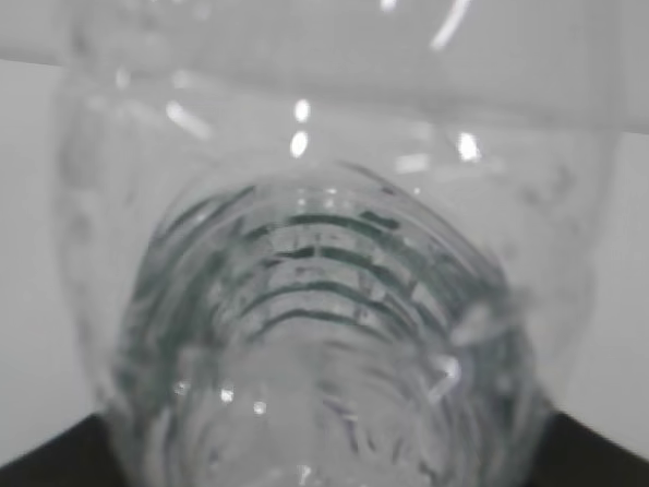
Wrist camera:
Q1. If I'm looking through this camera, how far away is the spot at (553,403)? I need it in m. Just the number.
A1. 0.23

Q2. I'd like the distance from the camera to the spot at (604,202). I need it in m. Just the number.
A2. 0.35

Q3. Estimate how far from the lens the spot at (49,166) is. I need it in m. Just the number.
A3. 0.37

